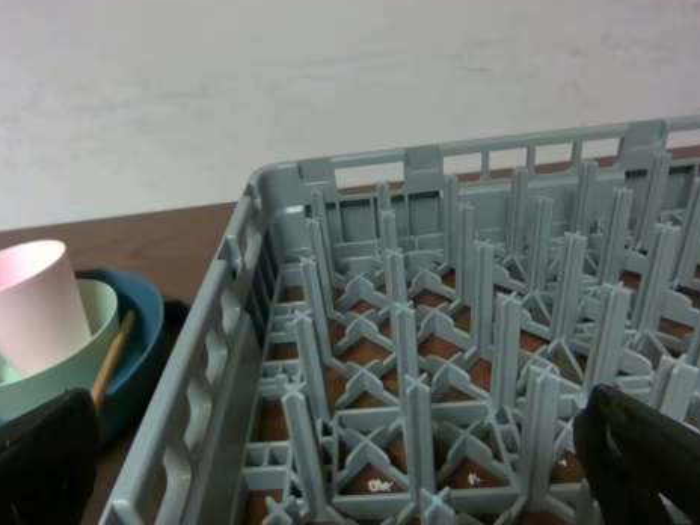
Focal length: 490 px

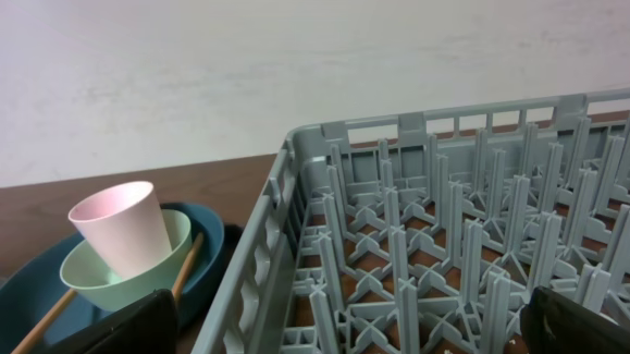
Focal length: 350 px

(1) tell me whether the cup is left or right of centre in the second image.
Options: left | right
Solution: left
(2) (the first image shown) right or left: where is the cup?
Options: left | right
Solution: left
